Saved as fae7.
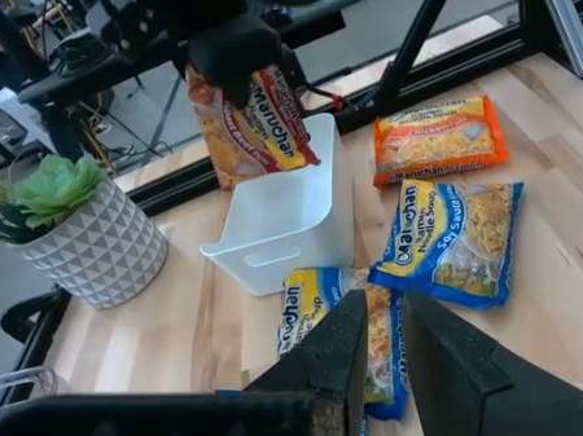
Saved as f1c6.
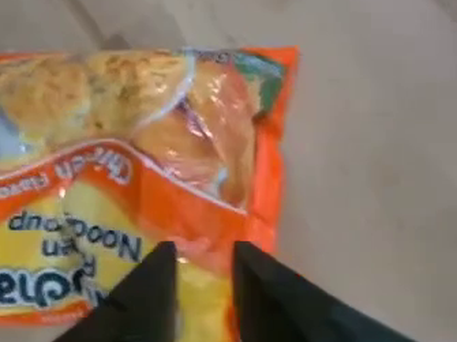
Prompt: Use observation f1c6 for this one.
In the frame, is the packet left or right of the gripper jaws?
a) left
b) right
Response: a)

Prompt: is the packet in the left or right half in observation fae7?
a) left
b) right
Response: b)

